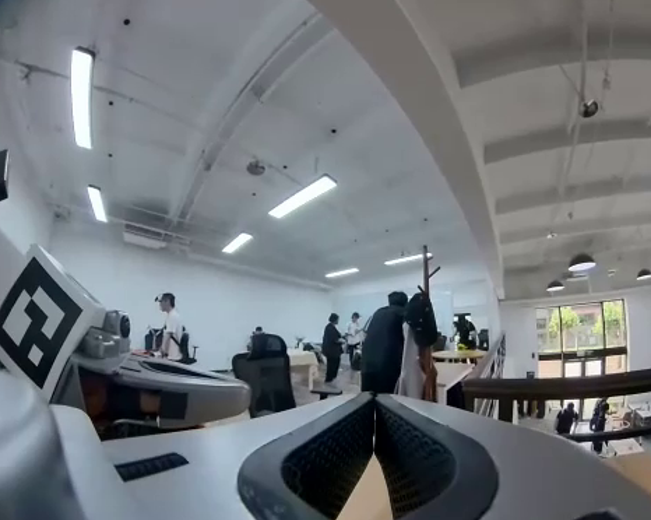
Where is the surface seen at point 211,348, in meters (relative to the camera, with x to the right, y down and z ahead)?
(-2.718, 1.945, 4.508)

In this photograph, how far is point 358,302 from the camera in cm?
546.1

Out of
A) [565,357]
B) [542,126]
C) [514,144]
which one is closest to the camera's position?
[542,126]

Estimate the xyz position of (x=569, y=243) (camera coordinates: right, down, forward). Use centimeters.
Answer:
(585.0, -66.6, 303.3)

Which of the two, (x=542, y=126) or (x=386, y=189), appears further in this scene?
(x=386, y=189)

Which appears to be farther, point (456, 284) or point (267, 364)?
point (456, 284)

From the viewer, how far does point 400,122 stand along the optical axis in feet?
7.290

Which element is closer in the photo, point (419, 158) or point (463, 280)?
point (419, 158)

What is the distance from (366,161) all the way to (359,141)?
14.39 inches

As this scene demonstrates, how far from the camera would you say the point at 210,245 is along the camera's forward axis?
4.800 m

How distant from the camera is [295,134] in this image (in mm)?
2576

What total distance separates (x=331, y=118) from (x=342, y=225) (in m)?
2.622

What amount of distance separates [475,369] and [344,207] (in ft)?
12.017

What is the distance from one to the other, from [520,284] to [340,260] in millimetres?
5308

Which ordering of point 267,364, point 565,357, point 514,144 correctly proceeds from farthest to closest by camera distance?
1. point 565,357
2. point 514,144
3. point 267,364

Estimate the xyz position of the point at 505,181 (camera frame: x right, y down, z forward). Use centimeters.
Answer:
(285.4, -144.2, 261.2)

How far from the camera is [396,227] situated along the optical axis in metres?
4.591

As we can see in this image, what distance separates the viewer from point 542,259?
3794 millimetres

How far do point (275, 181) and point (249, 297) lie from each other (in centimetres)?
312.8

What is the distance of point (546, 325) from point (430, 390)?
602.6 cm

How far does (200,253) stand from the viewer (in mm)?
4621

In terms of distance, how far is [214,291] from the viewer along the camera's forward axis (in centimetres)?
490.3

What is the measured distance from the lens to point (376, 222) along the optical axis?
14.820ft
